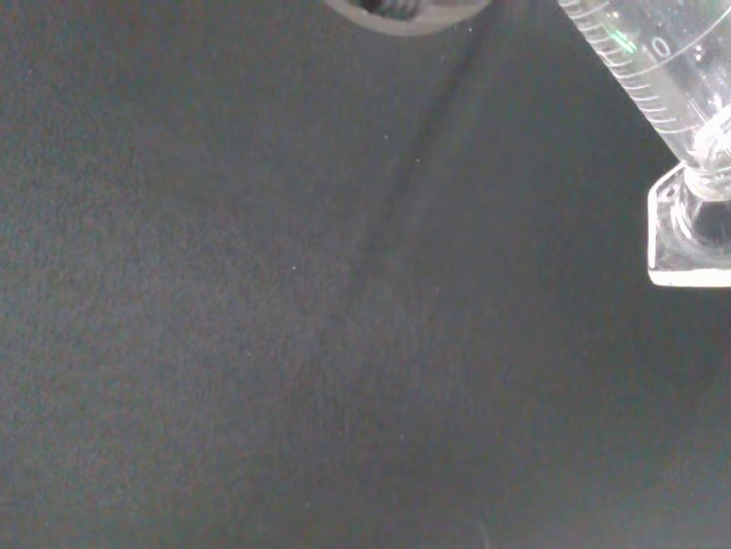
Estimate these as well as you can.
Q1. quick check: the spot at [21, 257] or the spot at [324, 286] closer to cam?
A1. the spot at [21, 257]

Q2. Looking at this photo, what's the depth of the spot at [402, 277], in mm? A rough figure will do.
A2. 323 millimetres

Q3. Camera distance of the spot at [200, 379], in mm? A rough figure will do.
A3. 303 millimetres

Q4. What distance separates the spot at [439, 58] from the camera, in mm? A rough figure will do.
A4. 300 millimetres

